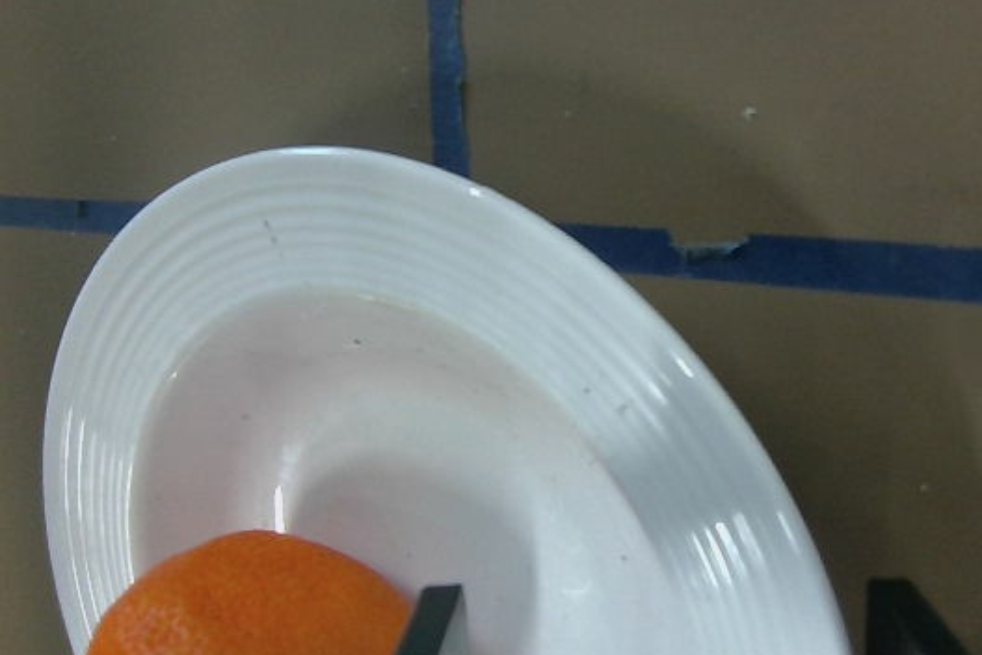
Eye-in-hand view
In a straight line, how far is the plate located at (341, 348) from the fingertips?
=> 0.095m.
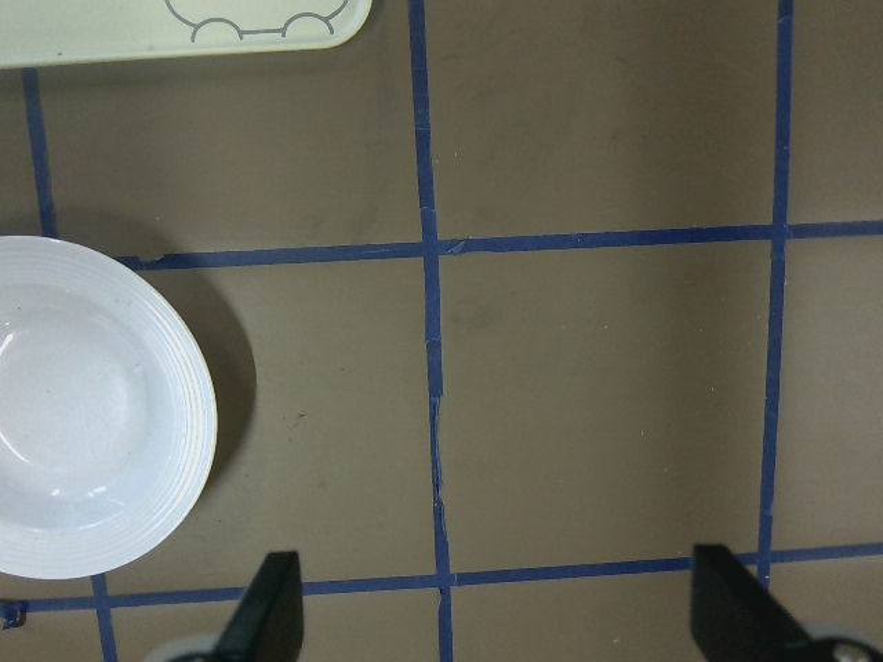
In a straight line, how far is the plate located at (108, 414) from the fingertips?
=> 0.358m.
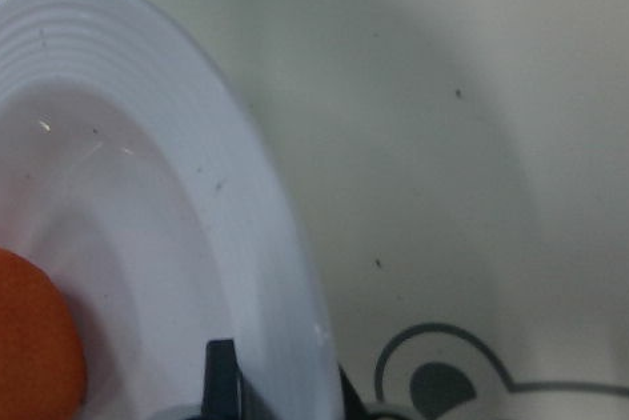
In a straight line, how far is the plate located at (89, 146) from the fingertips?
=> 0.091m.
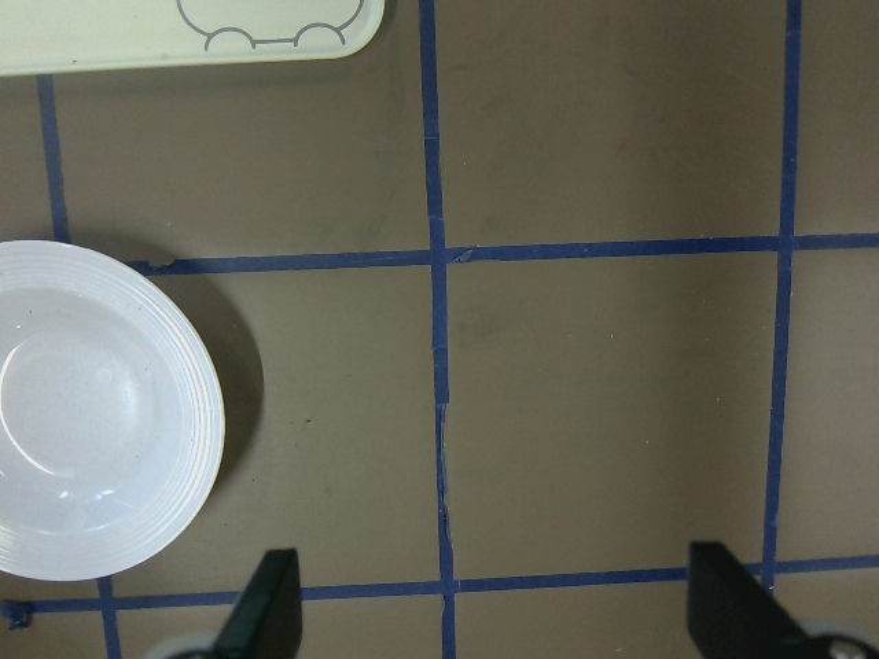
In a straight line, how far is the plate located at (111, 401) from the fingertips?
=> 0.357m.
